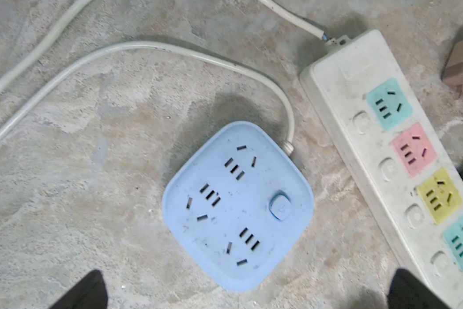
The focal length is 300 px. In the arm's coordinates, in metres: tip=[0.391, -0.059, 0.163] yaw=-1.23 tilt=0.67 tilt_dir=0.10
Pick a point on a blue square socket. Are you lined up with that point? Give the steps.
Blue square socket: at (236, 205)
Spot straight below the gripper: (215, 218)
Error right in the picture ≈ 0.015 m
Error up in the picture ≈ 0.007 m
Picture right, in the arm's axes = (cos(yaw), sin(yaw)) = (cos(-1.23), sin(-1.23)) = (0.334, -0.942)
Picture up, in the arm's axes = (-sin(yaw), cos(yaw)) = (0.942, 0.334)
Move = error right × picture right + error up × picture up = 0.015 × (0.334, -0.942) + 0.007 × (0.942, 0.334) = (0.012, -0.012) m
Goal = tip + move = (0.391, -0.059) + (0.012, -0.012) = (0.403, -0.071) m
Length of the move = √(0.012² + (-0.012)²) = 0.017 m
Lined up (within 0.02 m)? 0.017 < 0.02, so yes
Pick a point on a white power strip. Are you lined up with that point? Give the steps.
White power strip: at (420, 190)
Spot straight below the gripper: (215, 218)
Error right in the picture ≈ 0.174 m
Error up in the picture ≈ 0.015 m
Picture right, in the arm's axes = (cos(yaw), sin(yaw)) = (cos(-1.23), sin(-1.23)) = (0.334, -0.942)
Picture up, in the arm's axes = (-sin(yaw), cos(yaw)) = (0.942, 0.334)
Move = error right × picture right + error up × picture up = 0.174 × (0.334, -0.942) + 0.015 × (0.942, 0.334) = (0.072, -0.159) m
Goal = tip + move = (0.391, -0.059) + (0.072, -0.159) = (0.463, -0.218) m
Length of the move = √(0.072² + (-0.159)²) = 0.175 m
Lined up (within 0.02 m)? 0.175 ≥ 0.02, so no
